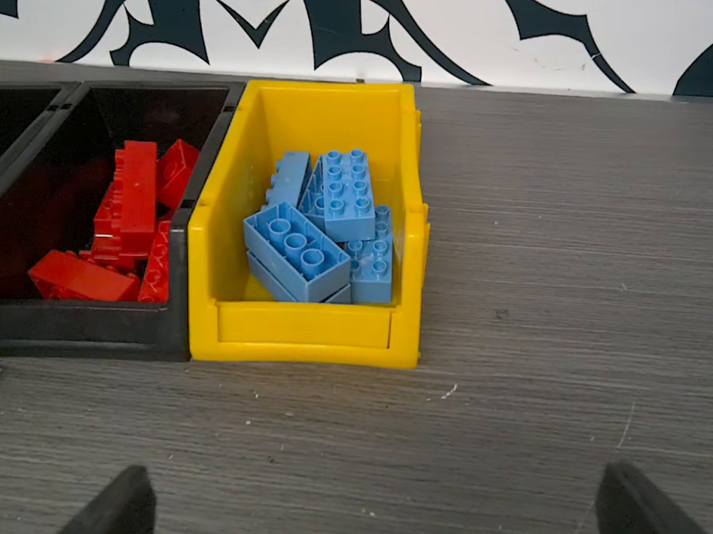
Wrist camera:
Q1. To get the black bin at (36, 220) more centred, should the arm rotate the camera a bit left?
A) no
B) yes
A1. B

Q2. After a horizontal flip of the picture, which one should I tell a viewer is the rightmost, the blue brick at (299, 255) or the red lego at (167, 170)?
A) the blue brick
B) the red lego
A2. B

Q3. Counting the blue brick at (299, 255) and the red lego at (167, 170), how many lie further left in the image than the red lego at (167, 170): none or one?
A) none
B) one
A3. A

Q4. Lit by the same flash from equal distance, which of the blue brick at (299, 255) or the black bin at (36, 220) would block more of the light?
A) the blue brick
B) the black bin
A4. B

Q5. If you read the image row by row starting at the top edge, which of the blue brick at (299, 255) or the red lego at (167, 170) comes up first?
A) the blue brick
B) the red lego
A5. B

